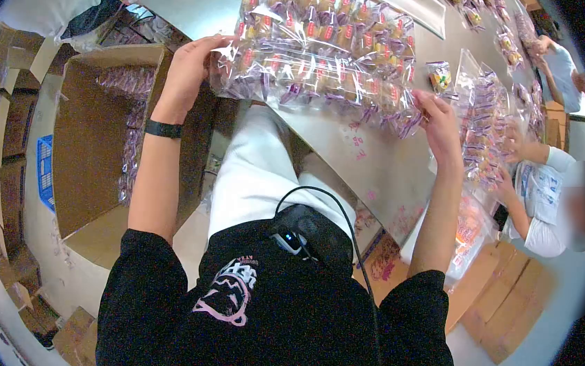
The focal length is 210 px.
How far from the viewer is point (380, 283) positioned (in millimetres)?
896

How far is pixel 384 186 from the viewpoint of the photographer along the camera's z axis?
1.393ft

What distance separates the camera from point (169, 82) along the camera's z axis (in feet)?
0.753

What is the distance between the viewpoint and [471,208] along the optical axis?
1.492ft

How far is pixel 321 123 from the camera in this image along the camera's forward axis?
1.252 ft

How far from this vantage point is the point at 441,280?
284 mm

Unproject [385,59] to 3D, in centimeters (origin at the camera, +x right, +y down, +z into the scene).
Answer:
(16.5, -21.3, 30.3)

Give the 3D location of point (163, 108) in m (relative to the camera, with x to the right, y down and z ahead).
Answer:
(-0.169, -0.100, 0.233)

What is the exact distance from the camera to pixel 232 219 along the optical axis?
1.445 feet

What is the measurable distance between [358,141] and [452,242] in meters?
0.262

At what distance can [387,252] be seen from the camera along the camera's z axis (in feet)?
3.264

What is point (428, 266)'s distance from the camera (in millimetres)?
309

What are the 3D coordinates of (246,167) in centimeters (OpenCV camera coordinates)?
(-9.8, -3.3, 45.2)
